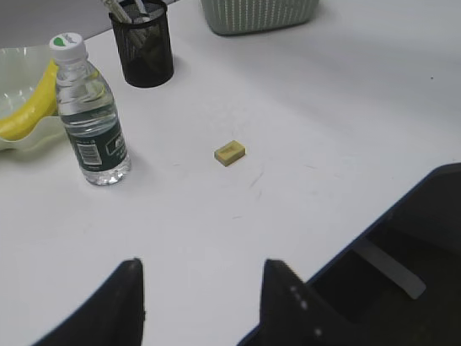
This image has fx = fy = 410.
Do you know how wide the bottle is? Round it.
About 2 inches.
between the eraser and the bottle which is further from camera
The eraser.
